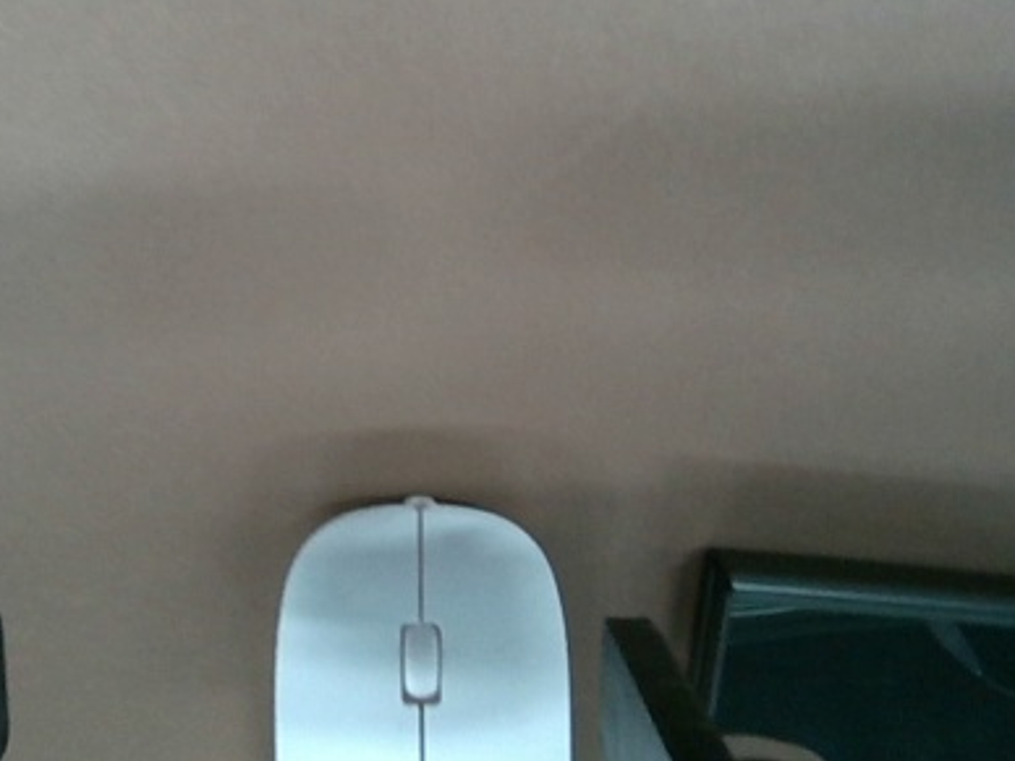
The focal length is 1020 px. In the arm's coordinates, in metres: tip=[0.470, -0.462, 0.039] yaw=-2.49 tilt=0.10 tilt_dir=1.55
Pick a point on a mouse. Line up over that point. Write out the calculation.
Mouse: pixel (425, 699)
Where the gripper would land: (322, 594)
Gap right in the picture ≈ 0.019 m
Gap up in the picture ≈ -0.017 m
Picture right, in the arm's axes = (cos(yaw), sin(yaw)) = (cos(-2.49), sin(-2.49)) = (-0.795, -0.606)
Picture up, in the arm's axes = (-sin(yaw), cos(yaw)) = (0.606, -0.795)
Move = gap right · picture right + gap up · picture up = 0.019 · (-0.795, -0.606) + (-0.017) · (0.606, -0.795) = (-0.025, 0.002) m
New position = tip + move = (0.470, -0.462) + (-0.025, 0.002) = (0.445, -0.460) m
Length of the move = √((-0.025)² + 0.002²) = 0.025 m
Lined up already (within 0.02 m)? 0.025 ≥ 0.02, so no
